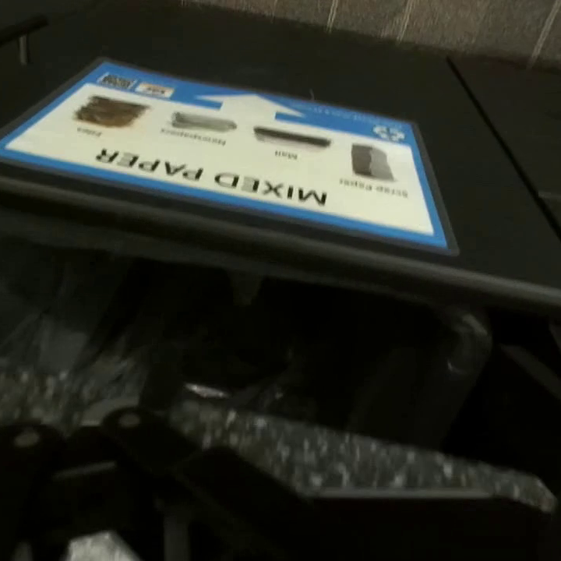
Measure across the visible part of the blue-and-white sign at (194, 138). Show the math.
Physical span ≈ 28.9 cm
Opposite edges: (36, 107), (434, 187)
Apparent span = √((434 − 36)² + (187 − 107)²) = 406 px
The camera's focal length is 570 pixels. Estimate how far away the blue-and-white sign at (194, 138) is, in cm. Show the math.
Distance = focal length × physical span / apparent span = 570 × 28.9 / 406 = 40.6 cm
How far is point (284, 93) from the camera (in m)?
0.529
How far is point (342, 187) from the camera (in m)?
0.377
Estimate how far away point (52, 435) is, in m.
0.109
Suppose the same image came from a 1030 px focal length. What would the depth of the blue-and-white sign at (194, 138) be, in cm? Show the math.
Distance = focal length × physical span / apparent span = 1030 × 28.9 / 406 = 73.3 cm
